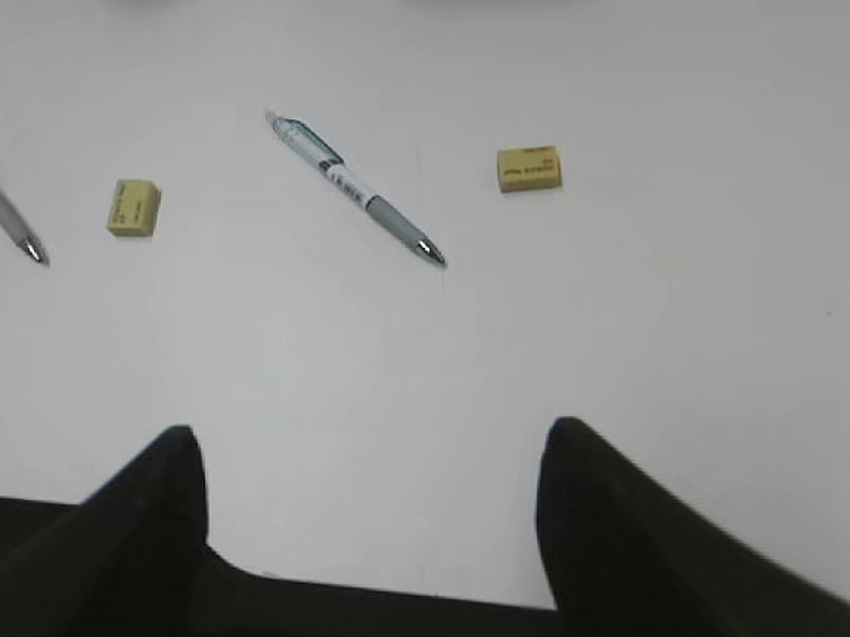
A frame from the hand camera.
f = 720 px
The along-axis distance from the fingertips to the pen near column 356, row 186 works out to 0.303 metres.
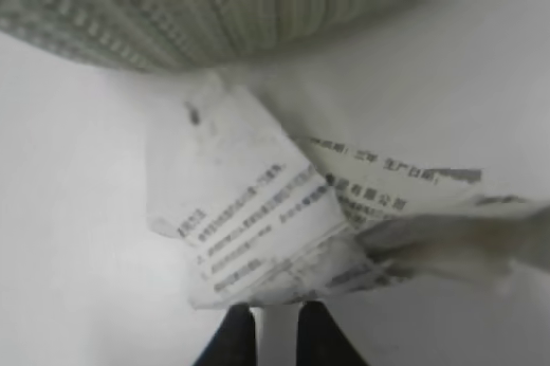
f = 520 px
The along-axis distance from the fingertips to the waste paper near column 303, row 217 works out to 0.009 metres.
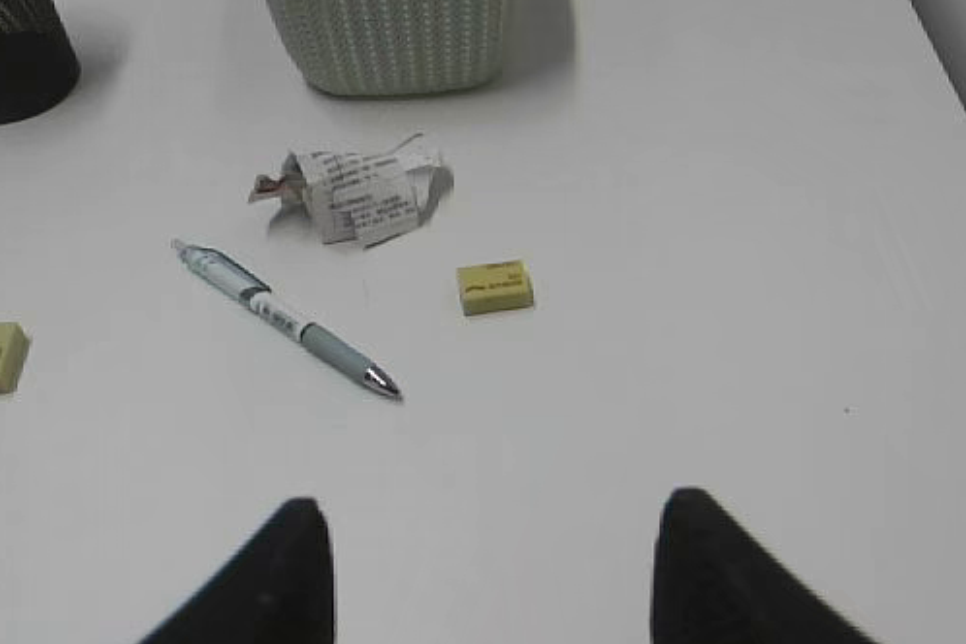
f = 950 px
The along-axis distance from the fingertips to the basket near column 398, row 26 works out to 0.423 metres.
